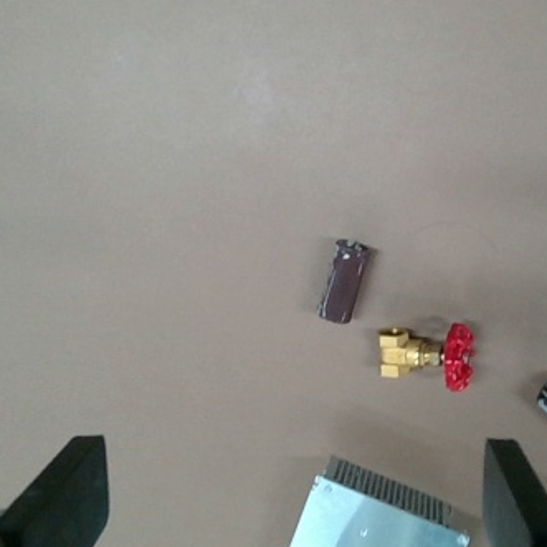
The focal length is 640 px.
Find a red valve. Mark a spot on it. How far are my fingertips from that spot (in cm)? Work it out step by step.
Where the fingertips would meet: pixel (295, 473), depth ≈ 16.4 cm
Red valve: pixel (460, 339), depth ≈ 47.8 cm
Ahead = object depth − fingertip depth = 47.8 − 16.4 = 31.4 cm
Right of the fingertips ≈ 10.3 cm
Down from the fingertips ≈ 1.8 cm
Straight-line distance = √(ahead² + right² + down²) = √(31.4² + 10.3² + 1.8²) = 33.1 cm
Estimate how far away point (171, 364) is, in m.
0.559
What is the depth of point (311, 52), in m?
0.502
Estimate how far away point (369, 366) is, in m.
0.532
